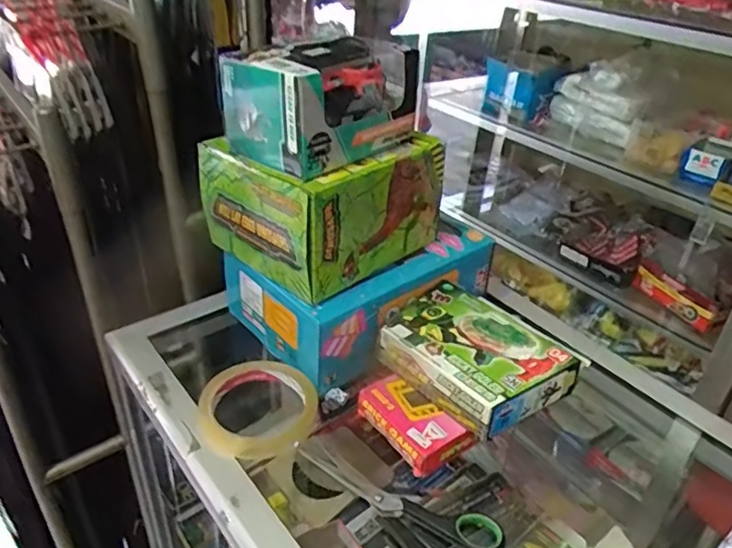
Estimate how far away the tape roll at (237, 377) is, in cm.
48.1
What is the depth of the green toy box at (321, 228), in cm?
53.7
